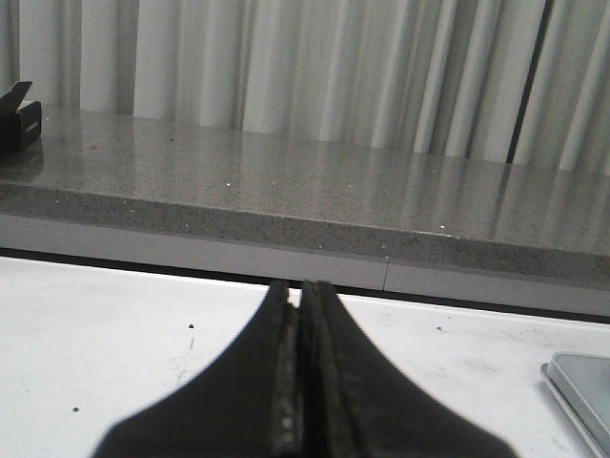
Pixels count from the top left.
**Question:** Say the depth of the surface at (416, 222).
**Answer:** 610 millimetres.

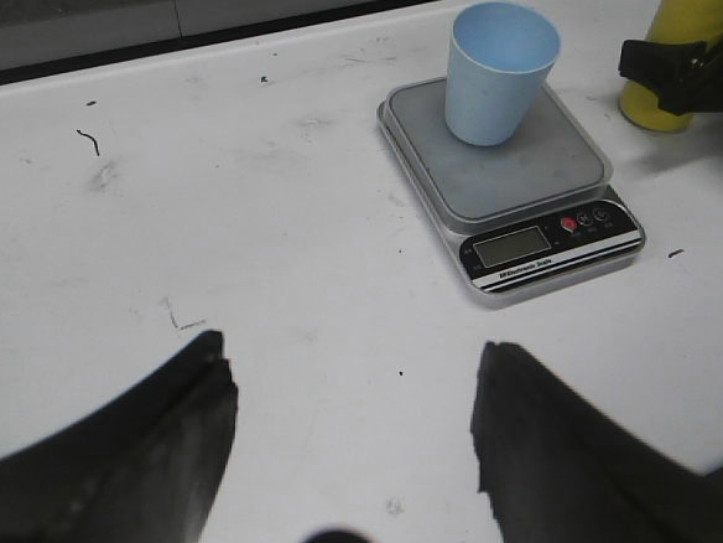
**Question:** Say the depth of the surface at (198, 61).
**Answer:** 550 millimetres.

